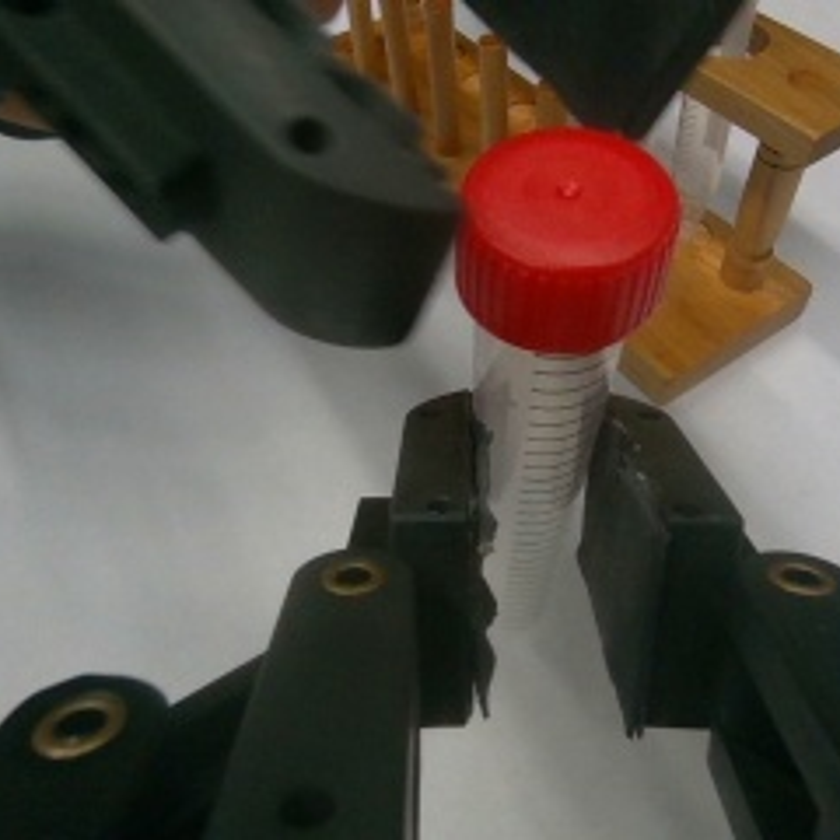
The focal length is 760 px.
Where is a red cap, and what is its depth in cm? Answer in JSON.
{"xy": [568, 190], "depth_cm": 5.8}
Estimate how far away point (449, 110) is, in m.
0.29
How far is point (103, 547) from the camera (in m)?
0.22
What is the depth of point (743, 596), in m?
0.07
